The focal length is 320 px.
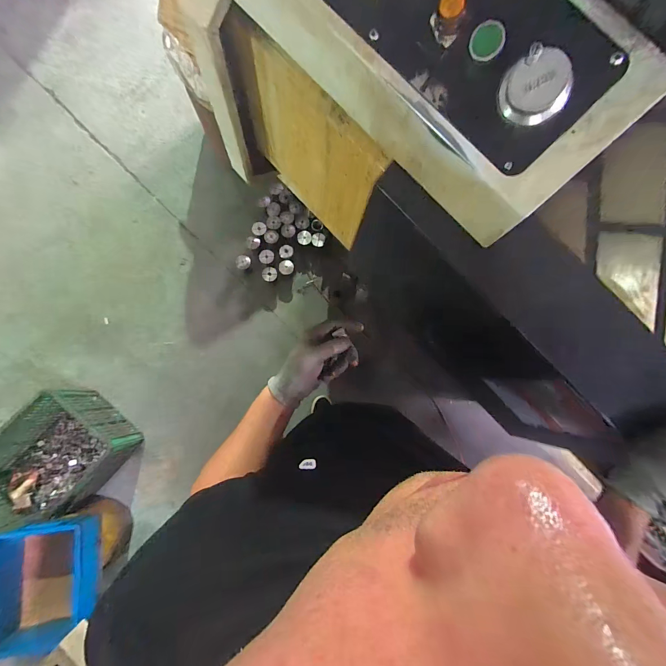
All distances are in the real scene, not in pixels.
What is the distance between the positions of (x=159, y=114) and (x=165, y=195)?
1.507ft

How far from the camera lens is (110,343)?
1.526m

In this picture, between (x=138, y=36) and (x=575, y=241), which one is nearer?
(x=575, y=241)

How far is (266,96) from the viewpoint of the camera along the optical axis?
57.2 cm

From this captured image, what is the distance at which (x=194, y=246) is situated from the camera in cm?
158.3

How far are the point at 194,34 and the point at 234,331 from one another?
3.921 ft

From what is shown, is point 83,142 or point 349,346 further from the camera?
point 83,142

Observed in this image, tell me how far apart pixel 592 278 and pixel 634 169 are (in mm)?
124

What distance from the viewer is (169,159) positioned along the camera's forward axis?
1.619m

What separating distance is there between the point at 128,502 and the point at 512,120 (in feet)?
6.011

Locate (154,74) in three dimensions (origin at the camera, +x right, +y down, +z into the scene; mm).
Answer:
(-941, -1366, 1698)

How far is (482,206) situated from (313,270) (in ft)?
4.225

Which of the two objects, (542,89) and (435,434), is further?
(435,434)

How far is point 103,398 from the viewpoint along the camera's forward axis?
1.478 m

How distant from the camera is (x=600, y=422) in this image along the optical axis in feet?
1.487

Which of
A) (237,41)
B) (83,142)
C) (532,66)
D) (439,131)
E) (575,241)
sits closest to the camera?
(532,66)

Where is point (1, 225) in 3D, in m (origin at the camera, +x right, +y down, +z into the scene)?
(-1.626, -0.529, 1.579)

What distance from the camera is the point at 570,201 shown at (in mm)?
394

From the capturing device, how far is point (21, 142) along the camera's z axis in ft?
5.442

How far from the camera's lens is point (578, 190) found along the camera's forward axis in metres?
0.381

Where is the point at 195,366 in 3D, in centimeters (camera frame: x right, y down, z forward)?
(-65.6, 16.0, 153.2)

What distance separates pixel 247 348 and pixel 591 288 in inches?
54.31

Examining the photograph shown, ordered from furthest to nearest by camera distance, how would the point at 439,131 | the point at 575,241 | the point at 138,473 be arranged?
the point at 138,473 → the point at 575,241 → the point at 439,131
